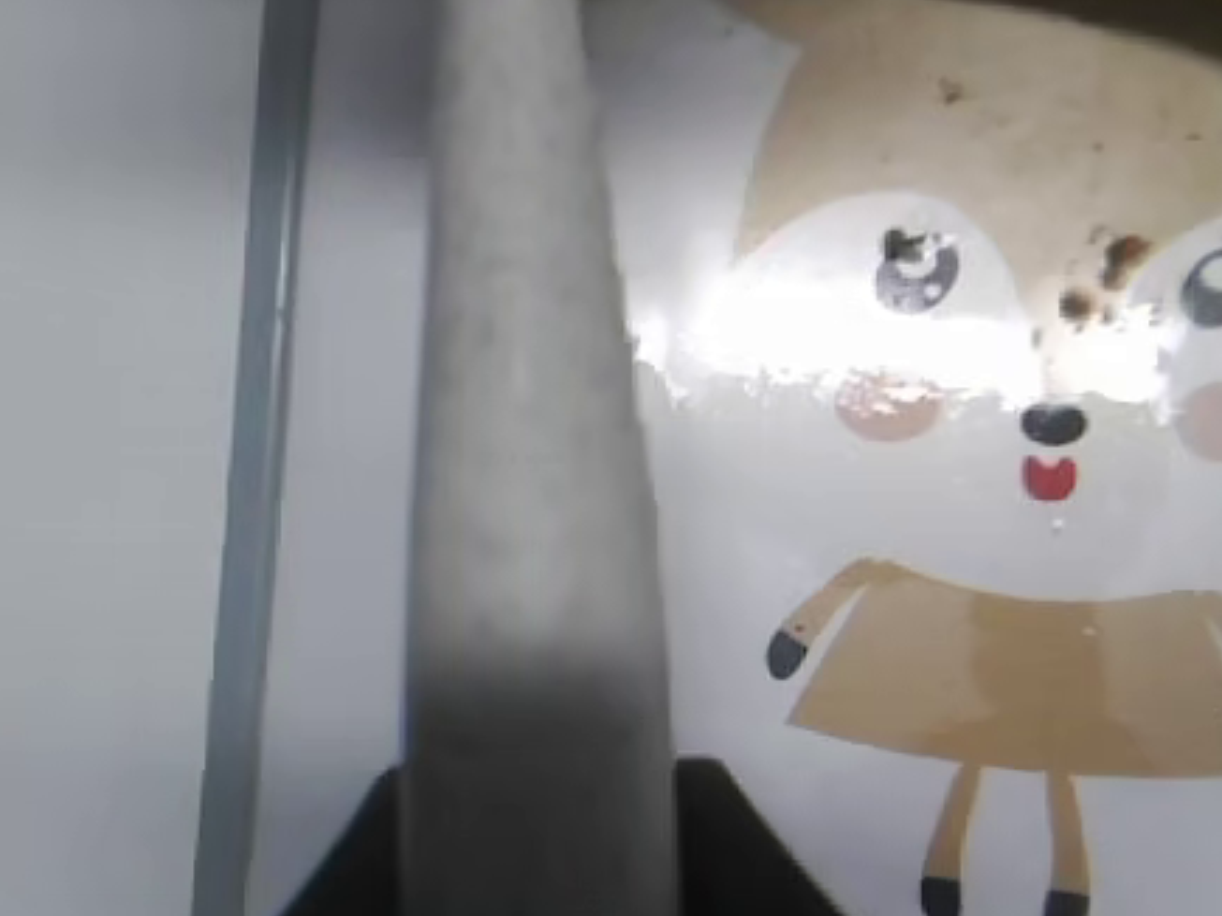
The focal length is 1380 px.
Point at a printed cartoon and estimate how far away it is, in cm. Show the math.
Pixel: (1029, 226)
Edge pixels: (1002, 769), (1095, 30)
Apparent size = sqrt((1095 - 1002)^2 + (769 - 30)^2) = 745 px
Real size: about 9.7 cm
Depth = focal length * real size / apparent size = 1380 * 9.7 / 745 = 18.0 cm
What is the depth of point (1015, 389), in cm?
18.3
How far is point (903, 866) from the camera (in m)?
0.187
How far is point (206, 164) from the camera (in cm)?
20.5
